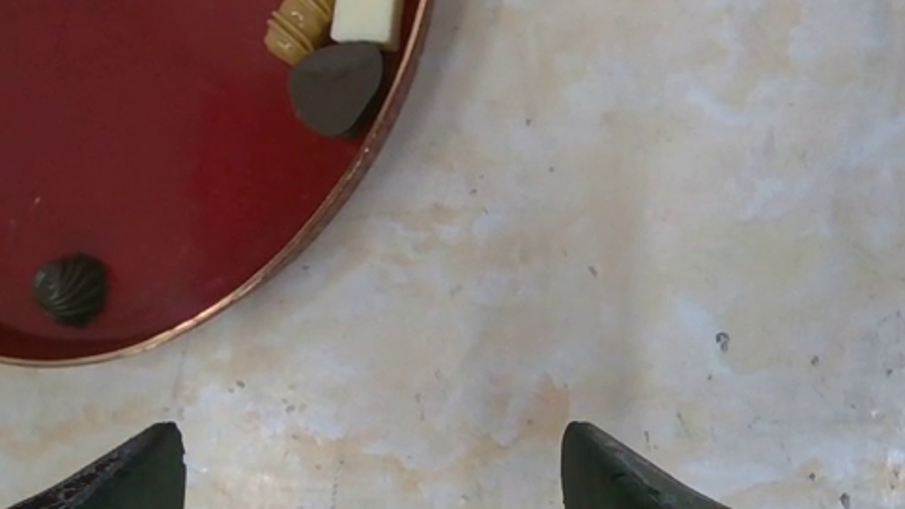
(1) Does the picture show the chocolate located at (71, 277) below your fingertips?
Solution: no
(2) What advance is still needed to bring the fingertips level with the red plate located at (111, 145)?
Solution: 18.4 cm
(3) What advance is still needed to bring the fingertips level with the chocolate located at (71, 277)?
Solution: 13.4 cm
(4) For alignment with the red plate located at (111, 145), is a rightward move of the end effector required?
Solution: no
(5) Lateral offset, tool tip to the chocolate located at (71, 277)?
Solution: left 11.9 cm
